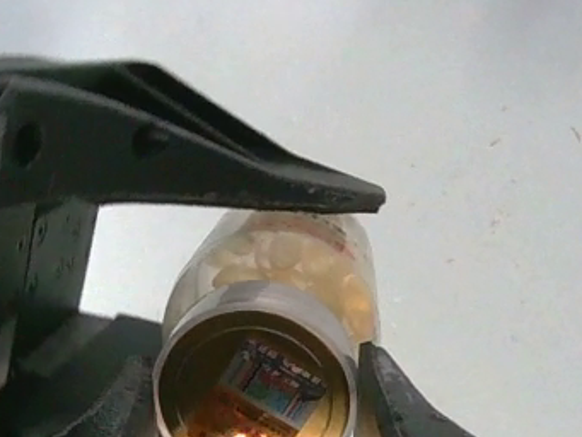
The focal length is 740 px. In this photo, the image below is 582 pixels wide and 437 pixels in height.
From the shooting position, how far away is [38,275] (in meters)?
0.178

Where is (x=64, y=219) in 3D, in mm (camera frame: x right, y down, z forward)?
(-59, 0, 189)

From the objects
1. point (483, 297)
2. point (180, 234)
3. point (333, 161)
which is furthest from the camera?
point (180, 234)

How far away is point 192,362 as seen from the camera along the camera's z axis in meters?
0.138

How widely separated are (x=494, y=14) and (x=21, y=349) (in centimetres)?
29.9

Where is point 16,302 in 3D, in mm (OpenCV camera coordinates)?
(-65, 20, 170)

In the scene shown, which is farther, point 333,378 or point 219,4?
point 219,4

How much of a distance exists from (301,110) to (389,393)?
0.317 meters

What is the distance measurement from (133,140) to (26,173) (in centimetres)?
3.0

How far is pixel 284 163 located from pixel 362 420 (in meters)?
0.090

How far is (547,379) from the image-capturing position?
34.6cm

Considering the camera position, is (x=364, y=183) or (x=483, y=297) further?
(x=483, y=297)

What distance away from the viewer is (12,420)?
153 mm

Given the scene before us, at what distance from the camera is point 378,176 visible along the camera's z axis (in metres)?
0.393

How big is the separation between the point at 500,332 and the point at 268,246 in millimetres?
219

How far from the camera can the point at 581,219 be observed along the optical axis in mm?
353

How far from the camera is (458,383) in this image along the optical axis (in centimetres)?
36.1

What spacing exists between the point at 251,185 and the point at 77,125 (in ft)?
0.162

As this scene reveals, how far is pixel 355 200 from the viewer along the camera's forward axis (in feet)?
0.646

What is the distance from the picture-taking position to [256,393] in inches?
5.33

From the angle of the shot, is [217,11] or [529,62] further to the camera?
[217,11]

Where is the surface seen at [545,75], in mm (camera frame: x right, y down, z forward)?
(124, -69, 371)

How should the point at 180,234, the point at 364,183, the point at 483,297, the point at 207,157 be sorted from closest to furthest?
1. the point at 207,157
2. the point at 364,183
3. the point at 483,297
4. the point at 180,234
